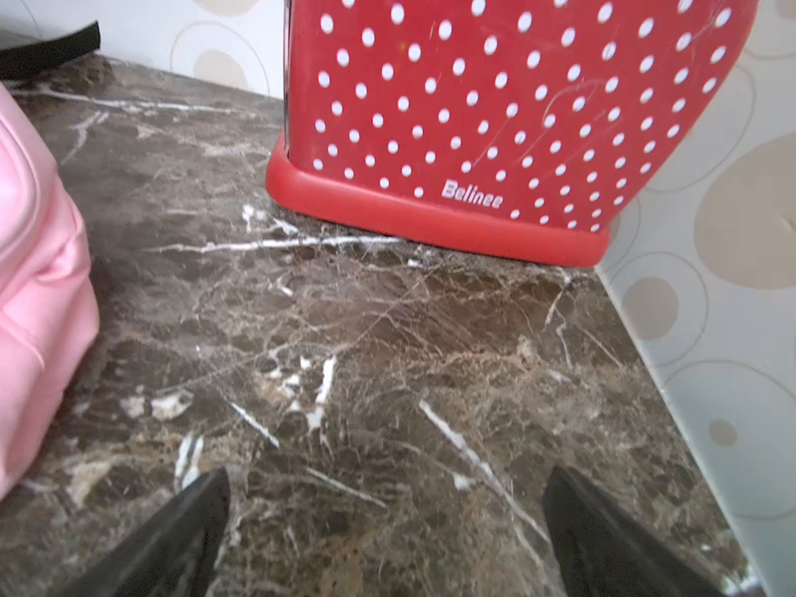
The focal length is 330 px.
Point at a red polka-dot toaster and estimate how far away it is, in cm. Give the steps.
Position in the image: (484, 123)
Endpoints: (284, 133), (685, 133)
Size in pixels = 685 - 284 = 401 px
True size ≈ 25.4 cm
Distance from the camera = focal length × true size / size in pixels = 330 × 25.4 / 401 = 20.9 cm
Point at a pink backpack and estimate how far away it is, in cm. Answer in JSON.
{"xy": [3, 297], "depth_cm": 13.2}
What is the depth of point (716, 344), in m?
0.277
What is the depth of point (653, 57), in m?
0.177
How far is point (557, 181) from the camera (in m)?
0.232
